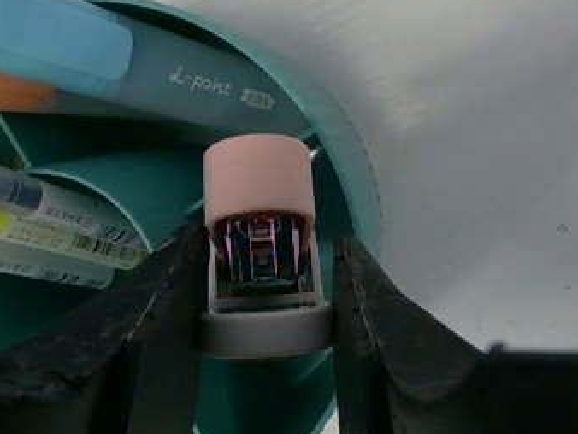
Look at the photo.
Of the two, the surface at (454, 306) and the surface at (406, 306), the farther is the surface at (454, 306).
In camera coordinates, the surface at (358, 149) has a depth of 8.8 inches.
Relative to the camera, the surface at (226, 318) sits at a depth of 4.8 inches.
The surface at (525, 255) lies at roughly 9.9 inches from the camera.
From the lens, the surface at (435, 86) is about 9.8 inches away.
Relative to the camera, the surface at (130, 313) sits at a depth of 3.8 inches.
